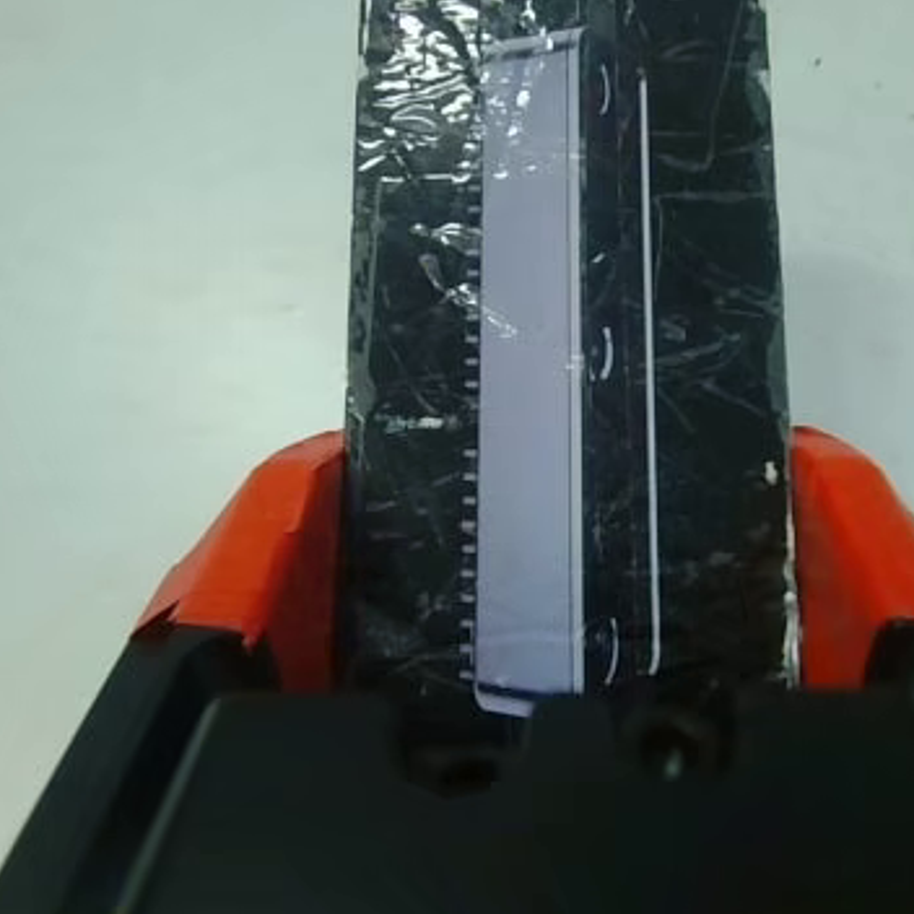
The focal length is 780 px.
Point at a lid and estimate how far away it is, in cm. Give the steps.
Pixel: (564, 310)
Edge pixels: (351, 333), (780, 333)
Apparent size = 780 − 351 = 429 px
Real size ≈ 6.0 cm
Distance = focal length × real size / apparent size = 780 × 6.0 / 429 = 10.9 cm
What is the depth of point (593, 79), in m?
0.115
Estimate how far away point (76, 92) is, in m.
0.198
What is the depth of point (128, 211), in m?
0.183
